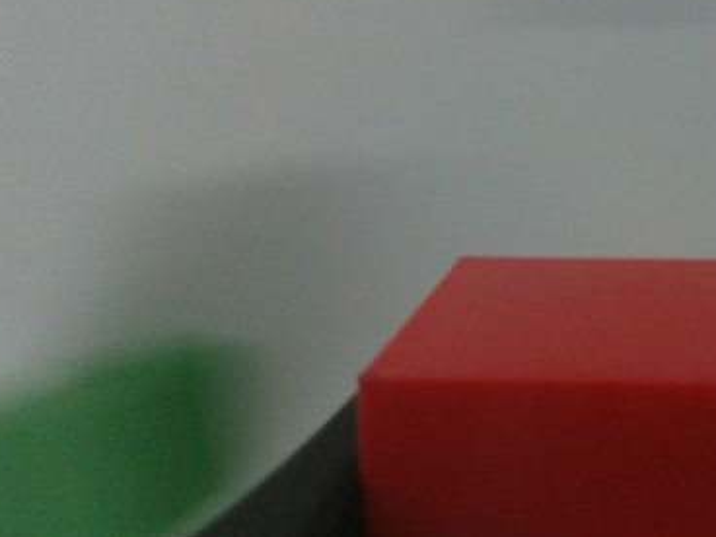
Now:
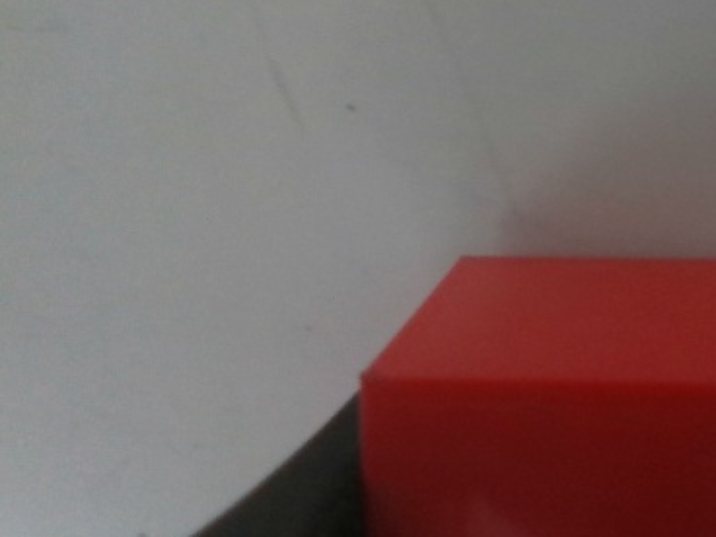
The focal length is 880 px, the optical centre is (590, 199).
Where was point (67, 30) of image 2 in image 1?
hidden
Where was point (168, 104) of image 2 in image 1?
out of view
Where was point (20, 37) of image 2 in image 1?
hidden
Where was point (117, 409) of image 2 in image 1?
out of view
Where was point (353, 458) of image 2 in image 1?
on the gripper
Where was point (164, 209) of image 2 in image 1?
out of view
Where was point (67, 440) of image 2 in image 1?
out of view
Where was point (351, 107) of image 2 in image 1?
out of view
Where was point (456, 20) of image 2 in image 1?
out of view
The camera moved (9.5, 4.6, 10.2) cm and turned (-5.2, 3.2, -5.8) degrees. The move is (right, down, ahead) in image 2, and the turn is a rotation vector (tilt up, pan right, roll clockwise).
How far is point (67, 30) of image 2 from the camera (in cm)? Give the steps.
Same point in image 1: hidden, so can't triangulate
Estimated depth ~ 13.7 cm
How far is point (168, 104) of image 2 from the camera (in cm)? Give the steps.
Same point in image 1: out of view, so can't triangulate
Estimated depth ~ 13.9 cm
